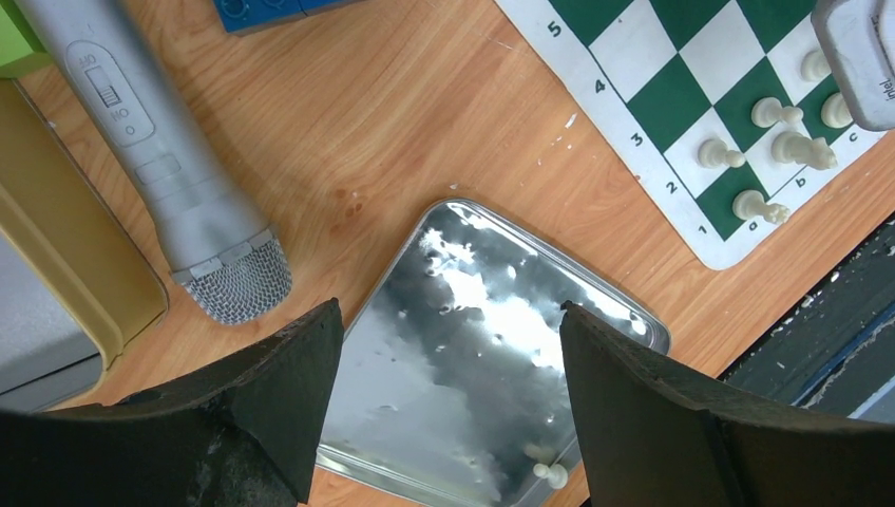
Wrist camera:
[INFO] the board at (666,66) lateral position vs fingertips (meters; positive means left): -0.111
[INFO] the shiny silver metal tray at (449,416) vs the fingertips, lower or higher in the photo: lower
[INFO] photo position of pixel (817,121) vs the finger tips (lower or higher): higher
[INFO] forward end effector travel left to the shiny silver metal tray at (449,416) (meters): 0.024
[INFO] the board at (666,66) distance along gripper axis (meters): 0.146
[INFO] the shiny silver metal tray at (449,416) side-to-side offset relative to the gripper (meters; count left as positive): 0.003
